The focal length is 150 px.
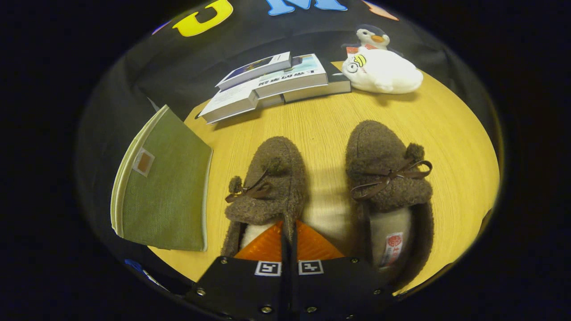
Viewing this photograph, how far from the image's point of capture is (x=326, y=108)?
0.271 m

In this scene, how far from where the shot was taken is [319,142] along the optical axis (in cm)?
23.4

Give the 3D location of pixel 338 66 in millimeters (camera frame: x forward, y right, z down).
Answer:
(400, 183, -425)

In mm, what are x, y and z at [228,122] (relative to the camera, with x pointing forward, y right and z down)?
(366, -170, -138)

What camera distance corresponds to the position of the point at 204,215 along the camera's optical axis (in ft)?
0.756

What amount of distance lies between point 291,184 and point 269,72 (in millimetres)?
359

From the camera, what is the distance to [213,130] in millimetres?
378

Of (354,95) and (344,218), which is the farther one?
(354,95)

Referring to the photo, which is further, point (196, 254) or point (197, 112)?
point (197, 112)

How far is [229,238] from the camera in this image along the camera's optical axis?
125 millimetres

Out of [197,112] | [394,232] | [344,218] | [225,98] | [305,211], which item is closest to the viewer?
[394,232]

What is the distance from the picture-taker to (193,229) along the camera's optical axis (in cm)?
19.1

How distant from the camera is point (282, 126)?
0.928ft

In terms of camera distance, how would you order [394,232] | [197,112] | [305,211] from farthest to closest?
[197,112] → [305,211] → [394,232]

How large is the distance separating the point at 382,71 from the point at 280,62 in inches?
9.88

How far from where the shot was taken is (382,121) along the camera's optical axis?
8.36 inches

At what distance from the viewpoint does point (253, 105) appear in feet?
0.955

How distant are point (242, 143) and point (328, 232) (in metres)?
0.253

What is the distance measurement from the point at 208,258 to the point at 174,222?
0.322 ft

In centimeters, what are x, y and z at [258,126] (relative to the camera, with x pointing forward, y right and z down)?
(30.8, -6.9, -9.9)

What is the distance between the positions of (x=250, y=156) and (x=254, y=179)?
0.403ft

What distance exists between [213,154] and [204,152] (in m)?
0.028

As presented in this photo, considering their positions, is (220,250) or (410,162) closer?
(410,162)
